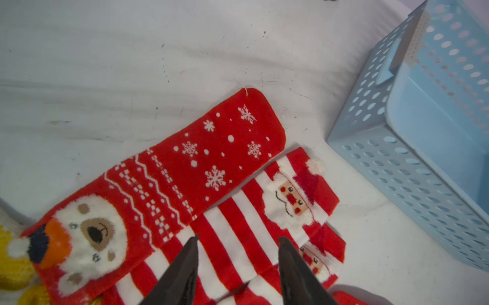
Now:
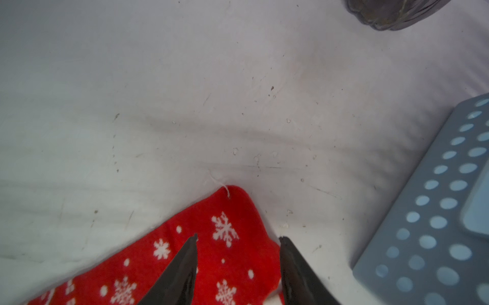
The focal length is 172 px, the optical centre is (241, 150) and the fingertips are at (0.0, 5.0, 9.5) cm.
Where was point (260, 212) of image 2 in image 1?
[270, 103]
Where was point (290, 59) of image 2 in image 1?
[273, 14]
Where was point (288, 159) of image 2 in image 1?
[280, 76]
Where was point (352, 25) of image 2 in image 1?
out of view
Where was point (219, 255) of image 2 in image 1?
[246, 127]
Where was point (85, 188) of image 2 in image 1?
[146, 92]
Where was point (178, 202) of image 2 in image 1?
[213, 102]
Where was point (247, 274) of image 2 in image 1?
[265, 139]
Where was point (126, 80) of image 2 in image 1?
[166, 22]
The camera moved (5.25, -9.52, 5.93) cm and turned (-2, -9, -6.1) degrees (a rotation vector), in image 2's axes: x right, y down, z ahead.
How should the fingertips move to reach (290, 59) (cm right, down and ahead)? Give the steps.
Match in image 1: (273, 14)
Lens distortion: small, but non-square pixels can throw off triangulation
Estimated depth ≈ 15.6 cm
Right of the camera ≈ 4.5 cm
Down from the camera ≈ -7.8 cm
From the fingertips = (right, down, depth) - fingertips = (4.5, -7.8, 15.6) - (0.0, 5.0, 9.5) = (4.5, -12.8, 6.1) cm
Between the fingers? no
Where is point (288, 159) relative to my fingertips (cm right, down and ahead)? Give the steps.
Match in image 1: (280, 76)
Lens distortion: small, but non-square pixels can throw off triangulation
Estimated depth ≈ 14.5 cm
Right of the camera = (x - centre x) × depth / focal length = (288 - 241) × 14.5 / 172 = 4.0 cm
Down from the camera = (y - centre y) × depth / focal length = (159 - 150) × 14.5 / 172 = 0.8 cm
From the fingertips = (right, down, depth) - fingertips = (4.0, 0.8, 14.5) - (0.0, 5.0, 9.5) = (4.0, -4.2, 5.0) cm
Between the fingers? no
